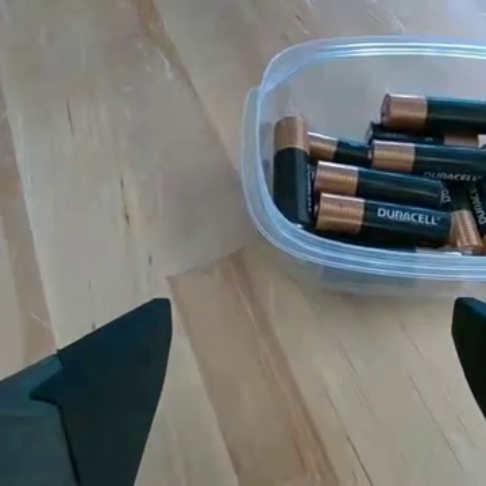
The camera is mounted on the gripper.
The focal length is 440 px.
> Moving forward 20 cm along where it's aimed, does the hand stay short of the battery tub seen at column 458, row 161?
nope
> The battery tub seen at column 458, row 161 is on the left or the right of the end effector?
The battery tub seen at column 458, row 161? right.
